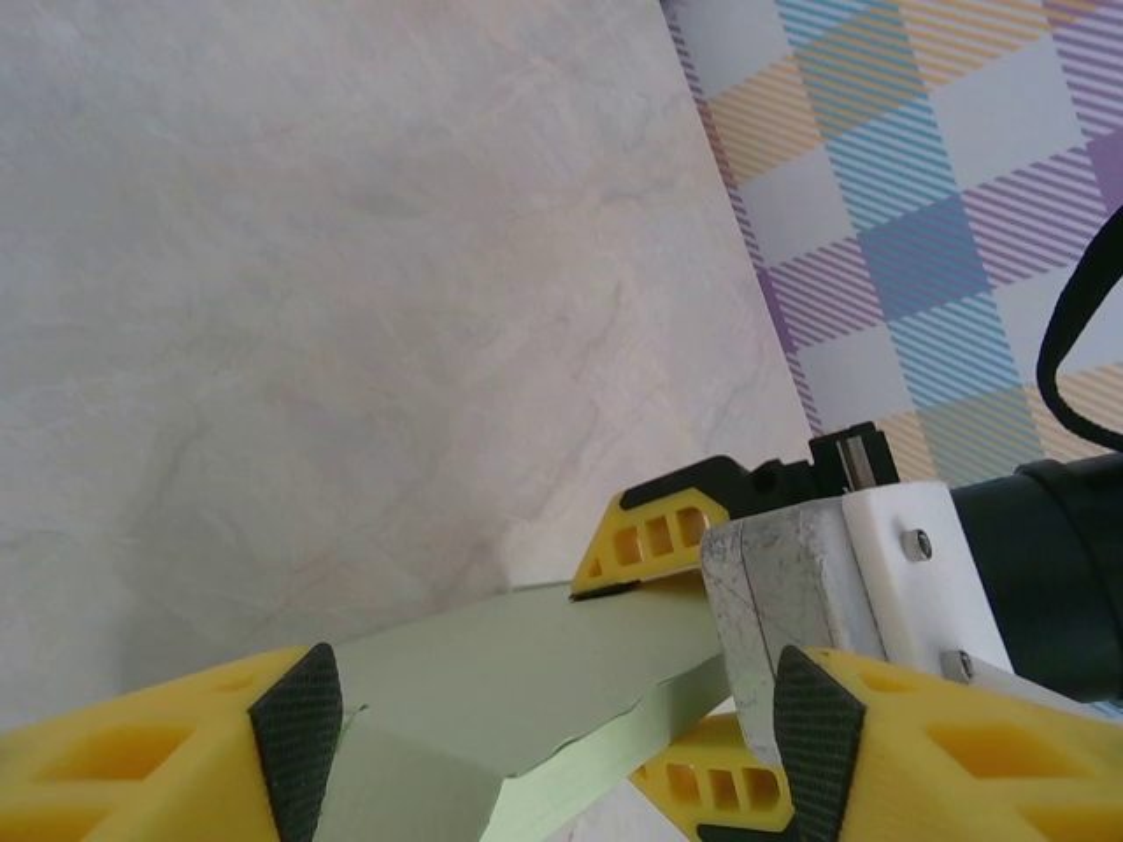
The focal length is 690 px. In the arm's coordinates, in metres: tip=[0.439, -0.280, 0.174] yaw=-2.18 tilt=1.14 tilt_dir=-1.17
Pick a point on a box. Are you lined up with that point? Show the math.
Box: at (527, 702)
Going straight down, the gripper lands at: (129, 711)
Gap right in the image ≈ 0.037 m
Gap up in the image ≈ 0.000 m
Image right, in the arm's axes = (cos(yaw), sin(yaw)) = (cos(-2.18), sin(-2.18)) = (-0.572, -0.820)
Image up, in the arm's axes = (-sin(yaw), cos(yaw)) = (0.820, -0.572)
Move = gap right · image right + gap up · image up = 0.037 · (-0.572, -0.820) + 0.000 · (0.820, -0.572) = (-0.021, -0.030) m
Goal = tip + move = (0.439, -0.280) + (-0.021, -0.030) = (0.418, -0.310) m
Distance to move = √((-0.021)² + (-0.030)²) = 0.037 m
Lined up (within 0.02 m)? 0.037 ≥ 0.02, so no
